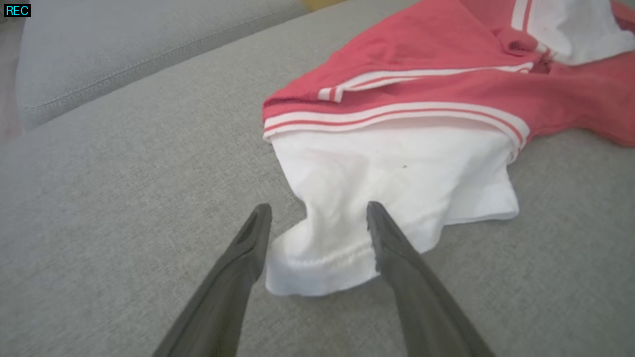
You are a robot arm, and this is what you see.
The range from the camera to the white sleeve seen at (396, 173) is 13 centimetres.
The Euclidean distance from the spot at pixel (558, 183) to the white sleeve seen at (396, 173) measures 10 centimetres.
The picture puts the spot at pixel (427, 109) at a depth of 14 centimetres.
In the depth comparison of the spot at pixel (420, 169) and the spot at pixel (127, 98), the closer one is the spot at pixel (420, 169).
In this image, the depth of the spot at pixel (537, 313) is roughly 10 centimetres.
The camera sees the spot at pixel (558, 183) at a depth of 13 centimetres.
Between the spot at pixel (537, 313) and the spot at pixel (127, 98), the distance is 33 centimetres.
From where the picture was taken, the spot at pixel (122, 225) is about 13 centimetres away.
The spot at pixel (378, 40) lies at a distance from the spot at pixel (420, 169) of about 12 centimetres.
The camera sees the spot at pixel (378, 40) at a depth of 18 centimetres.
